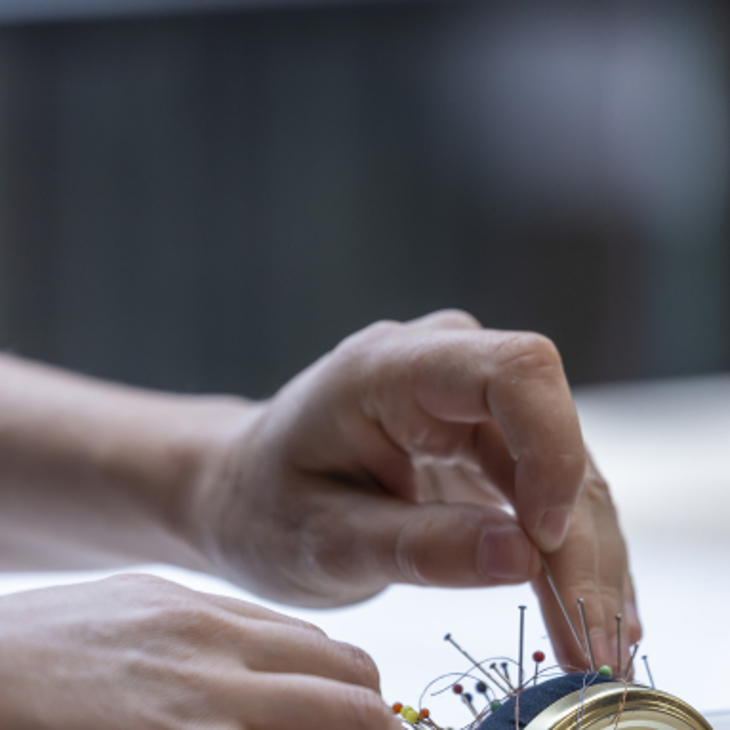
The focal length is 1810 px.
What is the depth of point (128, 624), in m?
0.332
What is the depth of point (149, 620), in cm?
33.3
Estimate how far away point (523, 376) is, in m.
0.420
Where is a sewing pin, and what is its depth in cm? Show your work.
Location: (563, 608)
Edges: (540, 559), (584, 656)
Apparent size = √((584 − 540)² + (656 − 559)²) = 107 px
Physical size ≈ 2.5 cm
Distance from the camera = focal length × physical size ÷ apparent size = 1810 × 2.5 ÷ 107 = 42.3 cm
